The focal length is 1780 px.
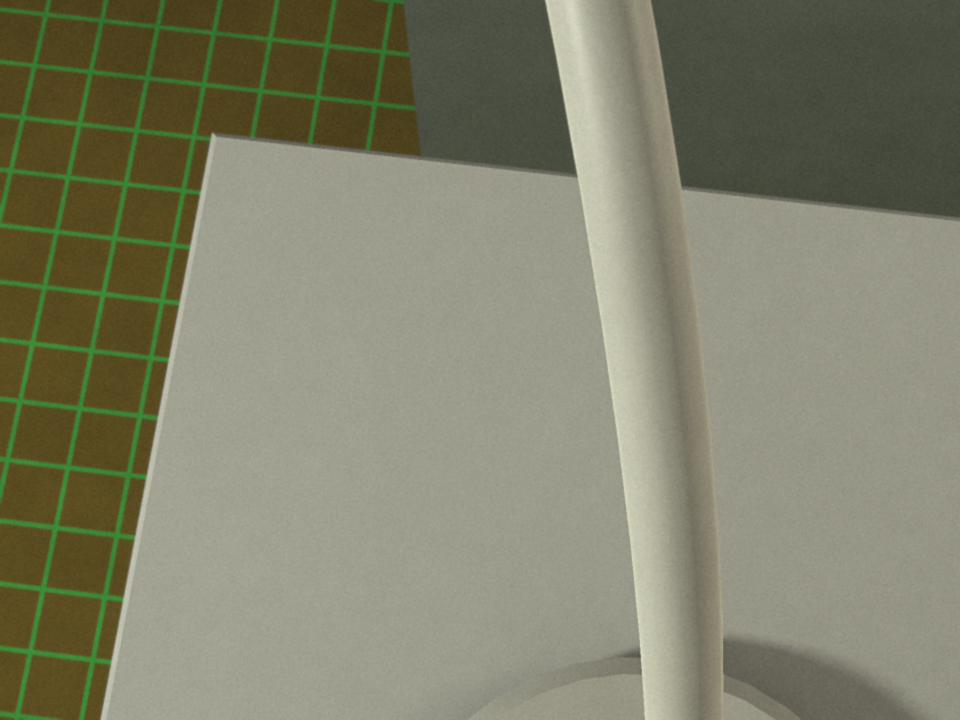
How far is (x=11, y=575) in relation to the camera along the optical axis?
1.323m

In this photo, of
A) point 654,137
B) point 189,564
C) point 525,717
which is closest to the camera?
point 654,137

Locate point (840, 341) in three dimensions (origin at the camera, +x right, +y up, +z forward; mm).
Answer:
(101, 5, 500)

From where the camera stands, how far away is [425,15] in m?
1.056

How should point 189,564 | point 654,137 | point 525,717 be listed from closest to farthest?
point 654,137
point 525,717
point 189,564

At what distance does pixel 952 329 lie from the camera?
1.641 feet

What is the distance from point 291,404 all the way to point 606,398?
0.088 metres

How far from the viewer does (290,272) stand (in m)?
0.508

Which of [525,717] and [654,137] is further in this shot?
[525,717]

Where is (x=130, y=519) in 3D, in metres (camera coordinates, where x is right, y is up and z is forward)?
(-0.263, -0.120, 1.334)

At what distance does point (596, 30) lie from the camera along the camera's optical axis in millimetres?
193

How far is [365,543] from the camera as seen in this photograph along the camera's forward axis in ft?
1.589

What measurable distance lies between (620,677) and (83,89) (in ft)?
3.580

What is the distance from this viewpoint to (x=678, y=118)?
1145mm

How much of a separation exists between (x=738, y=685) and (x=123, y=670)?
0.163 metres

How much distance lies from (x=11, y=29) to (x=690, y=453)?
4.392 ft

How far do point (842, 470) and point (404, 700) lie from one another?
5.32 inches

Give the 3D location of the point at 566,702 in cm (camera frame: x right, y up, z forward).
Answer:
(2.2, -8.7, 45.3)

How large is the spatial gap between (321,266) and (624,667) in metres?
0.144

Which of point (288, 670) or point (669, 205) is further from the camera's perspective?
point (288, 670)

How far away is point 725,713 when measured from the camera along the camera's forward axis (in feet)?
1.482

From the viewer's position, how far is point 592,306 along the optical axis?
0.504 m
